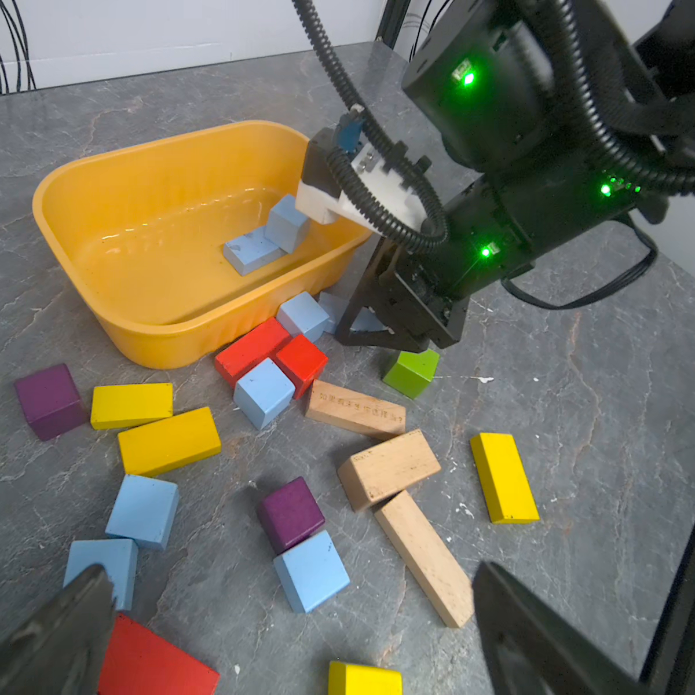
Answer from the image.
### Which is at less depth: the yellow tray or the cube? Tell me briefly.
Should be the cube.

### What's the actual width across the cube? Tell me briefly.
I'd say 3.5 cm.

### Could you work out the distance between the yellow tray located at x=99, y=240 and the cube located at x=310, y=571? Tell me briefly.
It comes to 28.8 cm.

